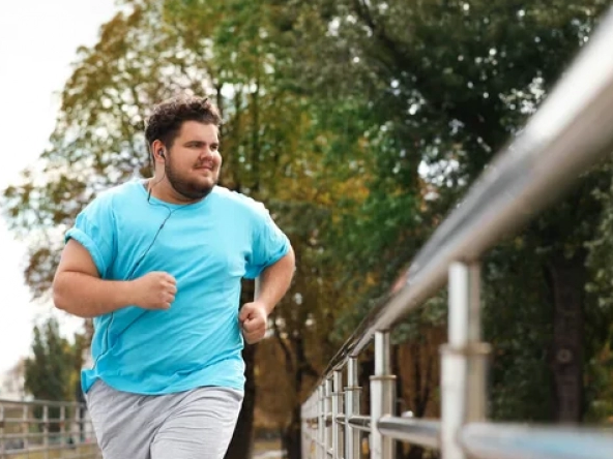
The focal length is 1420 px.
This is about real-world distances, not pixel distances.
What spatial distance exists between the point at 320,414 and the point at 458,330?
243 inches

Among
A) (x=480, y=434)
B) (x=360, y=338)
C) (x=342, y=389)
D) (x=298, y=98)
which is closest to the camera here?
(x=480, y=434)

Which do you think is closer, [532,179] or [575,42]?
[532,179]

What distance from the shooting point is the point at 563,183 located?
148 centimetres

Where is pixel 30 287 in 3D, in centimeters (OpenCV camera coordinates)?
(-633, 134, 3263)

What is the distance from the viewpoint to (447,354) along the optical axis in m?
2.17

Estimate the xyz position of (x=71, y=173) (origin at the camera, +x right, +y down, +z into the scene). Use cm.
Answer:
(-546, -131, 3306)

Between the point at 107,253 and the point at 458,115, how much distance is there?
66.8 ft

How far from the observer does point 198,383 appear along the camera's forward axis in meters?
4.68

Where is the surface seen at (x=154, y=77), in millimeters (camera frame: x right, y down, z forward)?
(-3479, -3503, 32571)

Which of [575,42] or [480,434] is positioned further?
[575,42]

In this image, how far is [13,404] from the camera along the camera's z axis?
1961 centimetres

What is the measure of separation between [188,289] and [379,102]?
65.8 feet

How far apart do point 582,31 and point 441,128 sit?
301 cm

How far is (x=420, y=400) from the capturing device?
3522cm

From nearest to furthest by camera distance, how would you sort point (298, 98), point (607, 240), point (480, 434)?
1. point (480, 434)
2. point (607, 240)
3. point (298, 98)

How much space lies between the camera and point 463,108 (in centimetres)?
2450

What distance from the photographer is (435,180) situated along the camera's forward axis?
82.7 feet

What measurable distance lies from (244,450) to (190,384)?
24228 millimetres

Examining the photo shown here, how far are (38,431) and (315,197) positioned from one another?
407 inches

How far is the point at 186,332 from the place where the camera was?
472cm

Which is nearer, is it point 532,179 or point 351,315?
point 532,179

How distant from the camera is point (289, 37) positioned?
26614 mm
